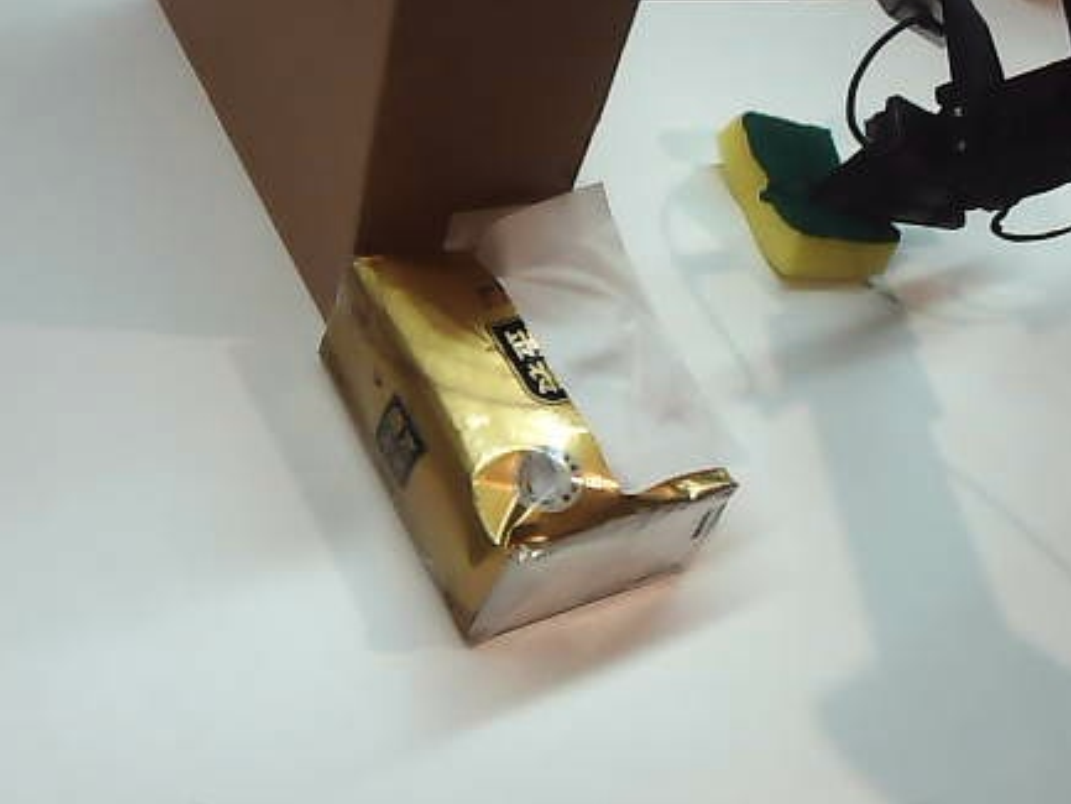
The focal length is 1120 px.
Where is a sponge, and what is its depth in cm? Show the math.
Pixel: (775, 159)
Edges: (743, 117), (854, 277)
Size in the image = sqrt((854 - 743)**2 + (277 - 117)**2) = 195 px
True size ~ 10.8 cm
Depth = focal length * true size / size in the image = 1120 * 10.8 / 195 = 62.0 cm
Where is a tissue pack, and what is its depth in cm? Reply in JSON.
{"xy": [528, 530], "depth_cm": 35.9}
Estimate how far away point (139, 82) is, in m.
0.50
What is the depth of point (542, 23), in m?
0.37
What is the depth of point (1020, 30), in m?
0.93
